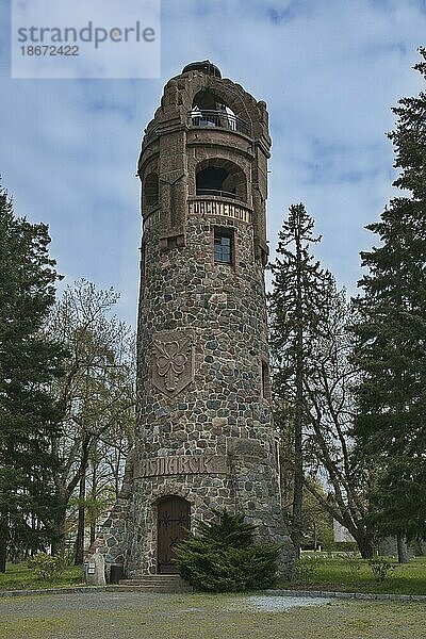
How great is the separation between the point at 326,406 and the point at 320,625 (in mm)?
19546

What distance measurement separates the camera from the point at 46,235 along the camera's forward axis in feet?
103

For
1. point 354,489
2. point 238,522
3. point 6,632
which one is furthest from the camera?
point 354,489

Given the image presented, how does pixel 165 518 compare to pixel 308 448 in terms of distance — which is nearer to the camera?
pixel 165 518

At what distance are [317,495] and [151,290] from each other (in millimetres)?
12375

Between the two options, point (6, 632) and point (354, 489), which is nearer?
point (6, 632)

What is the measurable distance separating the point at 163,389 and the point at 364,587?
24.3 feet

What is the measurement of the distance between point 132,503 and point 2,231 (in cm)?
1140

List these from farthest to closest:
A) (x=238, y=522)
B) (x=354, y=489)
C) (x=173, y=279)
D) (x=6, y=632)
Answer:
(x=354, y=489), (x=173, y=279), (x=238, y=522), (x=6, y=632)

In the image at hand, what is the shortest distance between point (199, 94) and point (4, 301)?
9622 mm

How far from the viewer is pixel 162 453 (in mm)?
20594

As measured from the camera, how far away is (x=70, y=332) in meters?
31.7

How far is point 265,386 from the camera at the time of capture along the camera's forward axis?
22609mm

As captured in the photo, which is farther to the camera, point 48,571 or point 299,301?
point 299,301

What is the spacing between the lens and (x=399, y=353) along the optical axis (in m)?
16.7

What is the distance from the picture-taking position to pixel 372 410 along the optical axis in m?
21.2

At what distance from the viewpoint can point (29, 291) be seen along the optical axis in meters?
28.3

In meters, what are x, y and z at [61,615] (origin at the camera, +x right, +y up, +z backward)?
(-2.56, -4.99, -12.88)

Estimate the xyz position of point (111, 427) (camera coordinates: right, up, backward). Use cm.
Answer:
(-424, -451, -3181)

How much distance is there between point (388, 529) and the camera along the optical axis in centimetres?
1697

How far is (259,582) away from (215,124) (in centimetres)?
1407

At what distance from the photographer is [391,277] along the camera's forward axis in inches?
850

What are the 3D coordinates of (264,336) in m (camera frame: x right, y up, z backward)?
(1.55, -0.50, -22.91)
